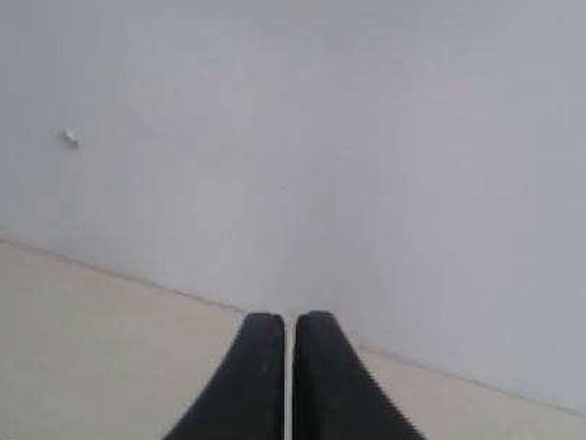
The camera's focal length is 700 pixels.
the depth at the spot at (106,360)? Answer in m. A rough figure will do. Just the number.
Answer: 0.55
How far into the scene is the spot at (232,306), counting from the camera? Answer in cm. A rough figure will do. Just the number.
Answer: 60
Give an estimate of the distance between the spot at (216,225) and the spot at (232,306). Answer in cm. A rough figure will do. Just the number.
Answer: 8
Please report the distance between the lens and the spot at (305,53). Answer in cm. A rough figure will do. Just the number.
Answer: 45
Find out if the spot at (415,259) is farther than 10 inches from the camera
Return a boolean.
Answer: True
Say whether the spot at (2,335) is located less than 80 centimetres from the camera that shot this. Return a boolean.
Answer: True
